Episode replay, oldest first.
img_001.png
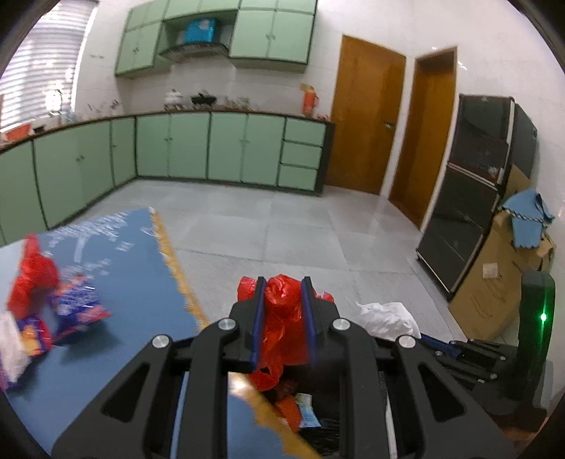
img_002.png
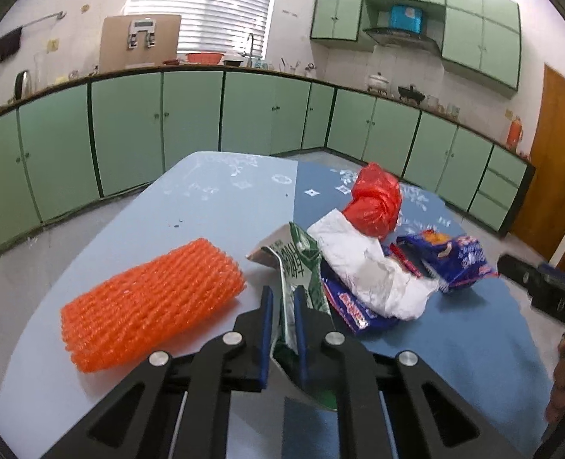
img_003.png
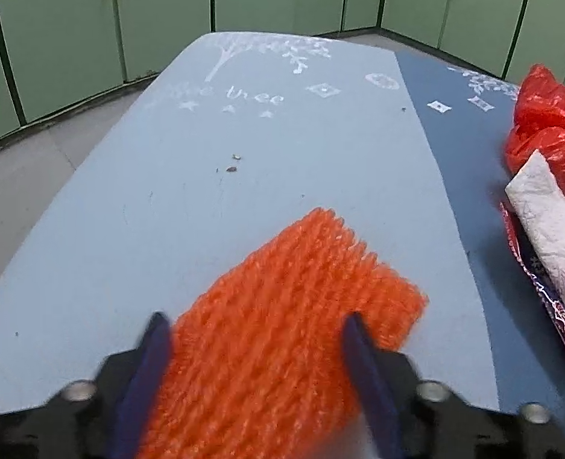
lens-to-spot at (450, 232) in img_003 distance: 0.18 meters.
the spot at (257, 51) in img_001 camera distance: 1.56 meters.
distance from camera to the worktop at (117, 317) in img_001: 0.17 meters.
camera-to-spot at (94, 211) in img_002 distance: 1.10 meters.
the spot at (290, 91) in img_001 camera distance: 2.14 meters.
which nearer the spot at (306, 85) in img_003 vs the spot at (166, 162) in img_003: The spot at (166, 162) in img_003.
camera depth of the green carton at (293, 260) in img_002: 0.15 meters.
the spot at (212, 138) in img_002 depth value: 1.52 meters.
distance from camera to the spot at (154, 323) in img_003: 0.10 meters.
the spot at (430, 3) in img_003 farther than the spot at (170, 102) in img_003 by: 1.61 meters.
